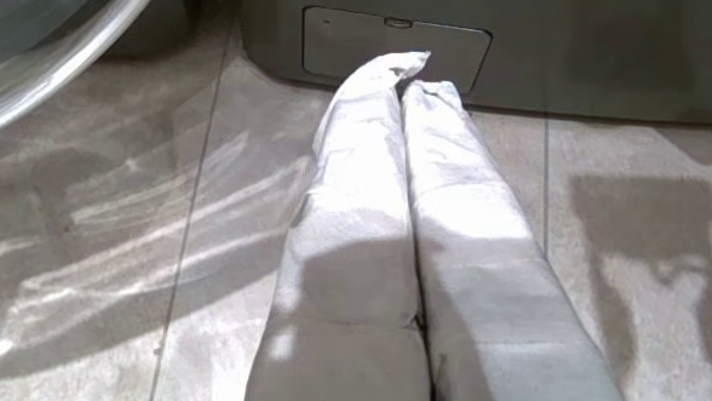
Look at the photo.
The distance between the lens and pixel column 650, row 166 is 78.7 cm.
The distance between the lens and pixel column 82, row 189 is 73.4 cm.
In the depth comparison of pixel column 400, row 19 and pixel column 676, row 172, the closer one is pixel column 400, row 19.
